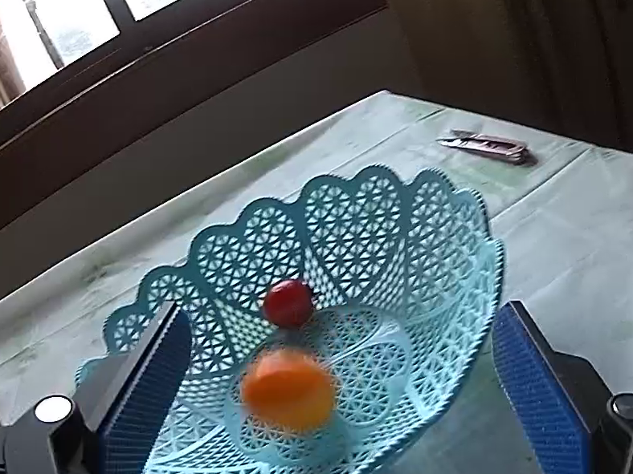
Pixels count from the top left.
1. Estimate the distance between the camera and the basket. Measure in m.
~0.25 m
2. Would you mind estimating how wide the red fruit is, in m?
~0.03 m
3. Give the depth of the red fruit relative to the camera. Measure in m.
~0.26 m
4. How far from the basket seen at (424, 235) is the red fruit seen at (287, 303), in m?
~0.08 m
